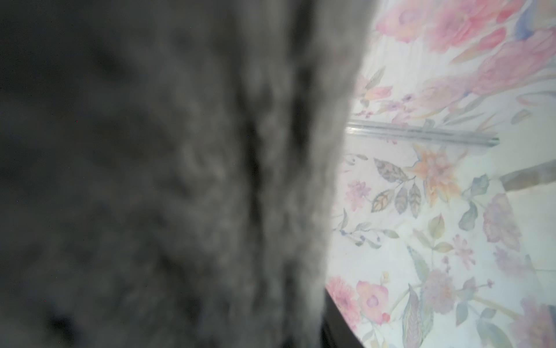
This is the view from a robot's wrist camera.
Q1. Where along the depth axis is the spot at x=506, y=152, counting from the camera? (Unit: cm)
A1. 70.1 centimeters.

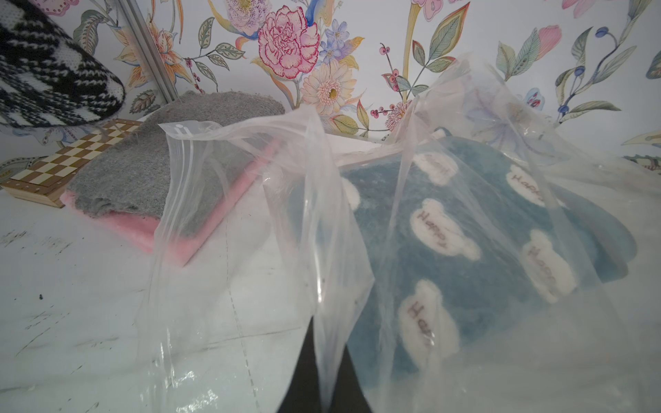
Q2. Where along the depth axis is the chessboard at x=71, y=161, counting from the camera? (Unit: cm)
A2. 45.1 centimeters.

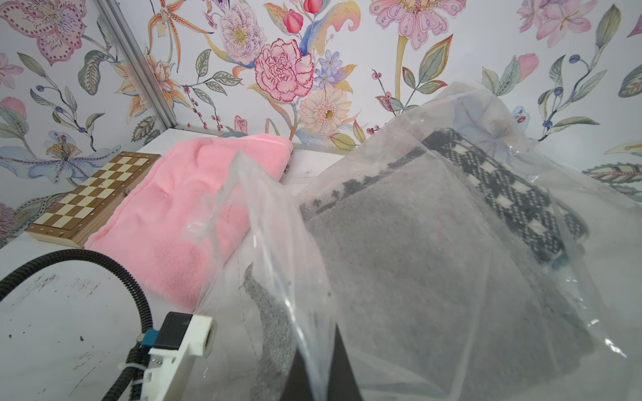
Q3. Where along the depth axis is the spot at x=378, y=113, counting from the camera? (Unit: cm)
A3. 53.8 centimeters.

